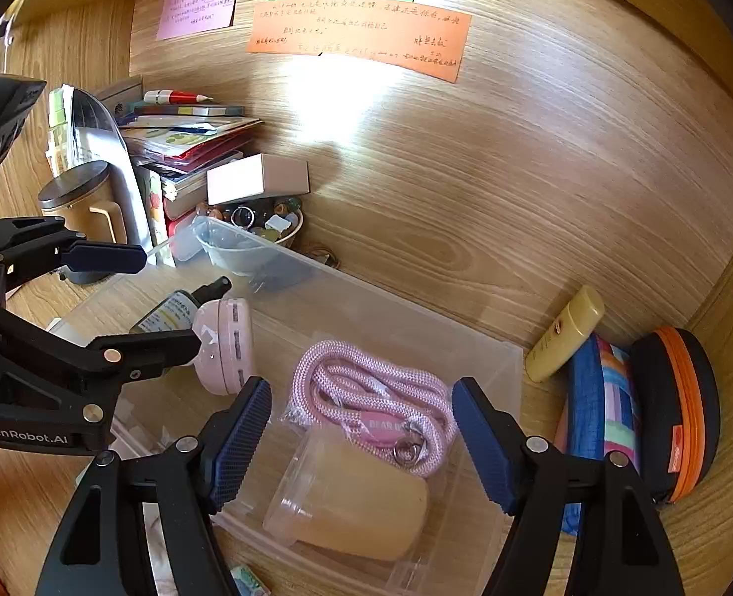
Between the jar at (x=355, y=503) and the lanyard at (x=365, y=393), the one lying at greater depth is the lanyard.
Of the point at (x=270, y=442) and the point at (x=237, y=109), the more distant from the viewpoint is the point at (x=237, y=109).
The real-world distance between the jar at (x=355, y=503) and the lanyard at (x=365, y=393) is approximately 8.9cm.
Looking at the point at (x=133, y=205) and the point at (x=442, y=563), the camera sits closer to the point at (x=442, y=563).
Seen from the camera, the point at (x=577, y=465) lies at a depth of 6.3cm.
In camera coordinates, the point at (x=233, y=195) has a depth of 24.0cm.
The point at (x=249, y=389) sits 10.0cm from the camera.
